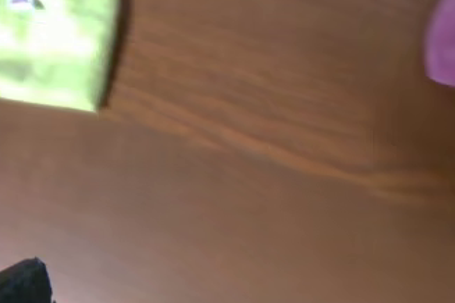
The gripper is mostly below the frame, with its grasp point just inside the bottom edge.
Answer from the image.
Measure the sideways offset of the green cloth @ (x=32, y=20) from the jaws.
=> Left: 22.5 centimetres
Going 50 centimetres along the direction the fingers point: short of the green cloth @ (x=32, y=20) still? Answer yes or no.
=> No
